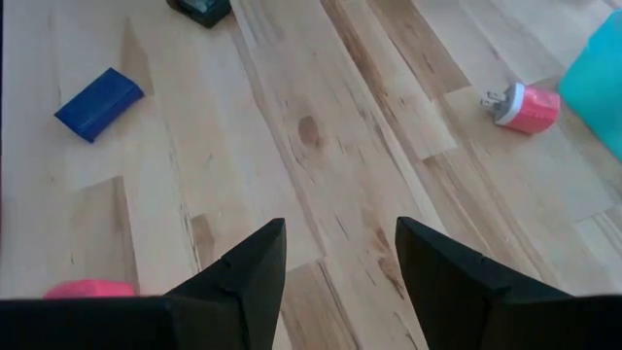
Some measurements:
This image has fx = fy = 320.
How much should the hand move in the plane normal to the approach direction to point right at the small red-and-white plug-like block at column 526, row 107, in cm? 14.9 centimeters to the right, 2.0 centimeters up
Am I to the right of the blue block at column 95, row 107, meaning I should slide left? yes
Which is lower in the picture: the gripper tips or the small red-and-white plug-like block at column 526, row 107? the gripper tips
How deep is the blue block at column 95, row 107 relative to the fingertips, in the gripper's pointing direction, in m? 0.169 meters
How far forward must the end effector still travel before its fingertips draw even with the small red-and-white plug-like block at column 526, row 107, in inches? 5.8 inches
